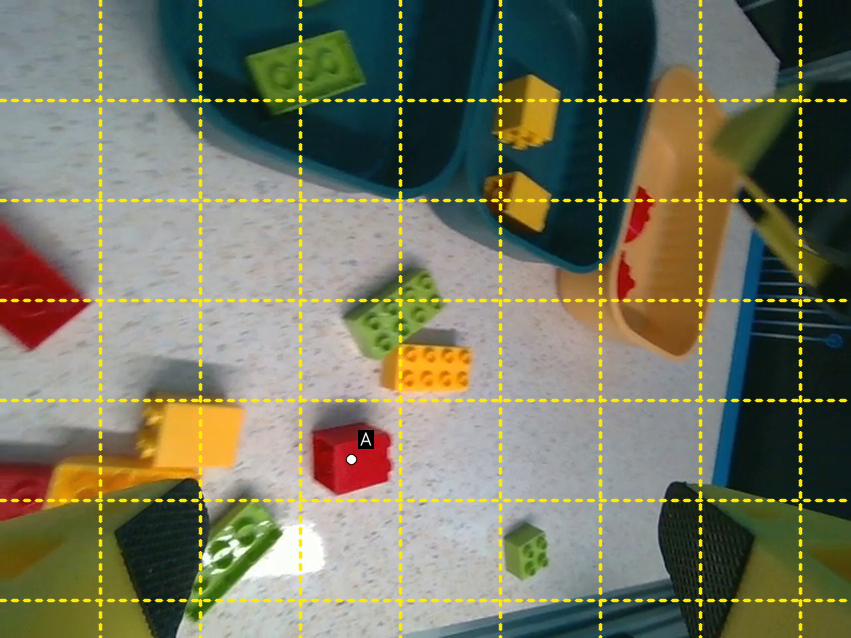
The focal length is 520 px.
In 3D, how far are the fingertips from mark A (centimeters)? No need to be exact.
22 cm.
